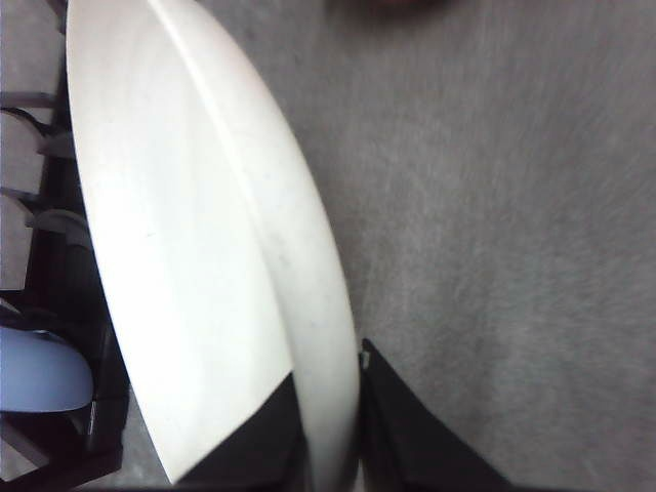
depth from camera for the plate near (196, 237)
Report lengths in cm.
19.9 cm

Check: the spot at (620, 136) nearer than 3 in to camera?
no

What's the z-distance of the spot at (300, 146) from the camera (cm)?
25.9 cm

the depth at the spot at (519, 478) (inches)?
7.5 in

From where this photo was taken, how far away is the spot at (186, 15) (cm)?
7.9 cm

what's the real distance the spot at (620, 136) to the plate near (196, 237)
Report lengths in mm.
176 mm

